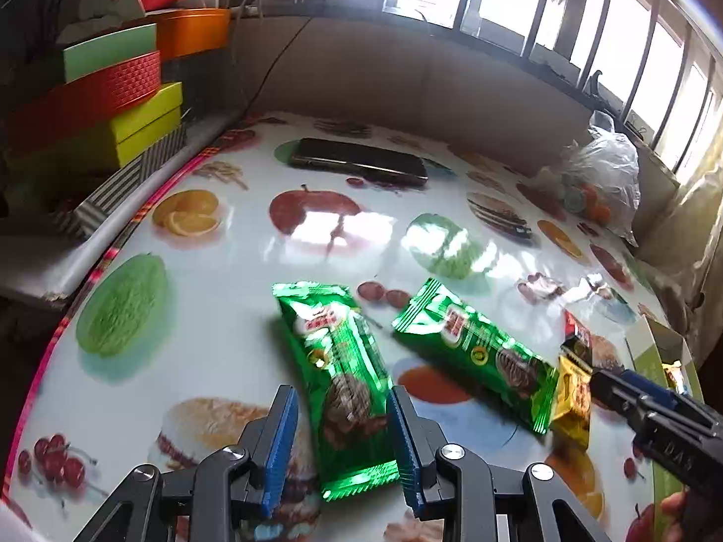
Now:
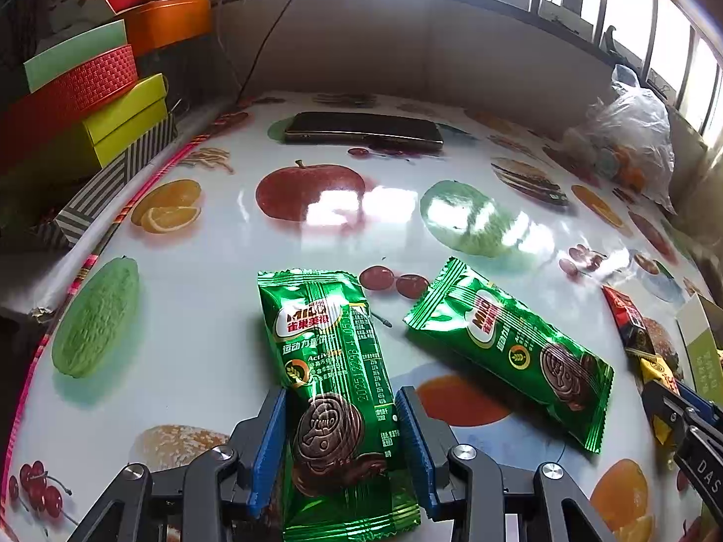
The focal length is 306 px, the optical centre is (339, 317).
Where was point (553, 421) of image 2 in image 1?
[506, 406]
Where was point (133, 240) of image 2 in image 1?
[156, 239]
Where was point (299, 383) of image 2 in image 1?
[321, 367]
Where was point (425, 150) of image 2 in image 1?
[411, 185]
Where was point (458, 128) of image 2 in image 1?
[441, 163]
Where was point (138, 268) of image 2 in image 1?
[164, 265]
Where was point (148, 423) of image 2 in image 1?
[181, 396]
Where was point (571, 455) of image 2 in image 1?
[522, 434]
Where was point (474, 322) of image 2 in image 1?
[445, 328]
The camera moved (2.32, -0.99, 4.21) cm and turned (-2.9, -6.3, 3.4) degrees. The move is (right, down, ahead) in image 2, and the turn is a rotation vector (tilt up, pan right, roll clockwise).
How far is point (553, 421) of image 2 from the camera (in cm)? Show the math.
In image 1: (506, 406)
Lens distortion: too large to triangulate
Estimated depth ≈ 12.0 cm
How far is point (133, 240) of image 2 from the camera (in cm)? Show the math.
In image 1: (156, 239)
Lens distortion: too large to triangulate
Estimated depth ≈ 18.8 cm
